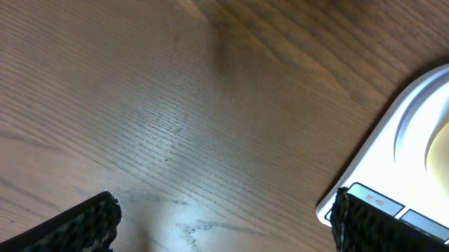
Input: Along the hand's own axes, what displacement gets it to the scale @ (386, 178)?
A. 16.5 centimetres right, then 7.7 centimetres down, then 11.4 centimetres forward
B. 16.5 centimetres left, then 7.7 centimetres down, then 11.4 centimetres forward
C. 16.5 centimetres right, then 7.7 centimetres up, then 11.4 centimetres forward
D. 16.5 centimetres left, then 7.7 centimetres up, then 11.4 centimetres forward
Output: A.
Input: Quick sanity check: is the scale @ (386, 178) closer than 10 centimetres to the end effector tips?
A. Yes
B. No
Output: B.
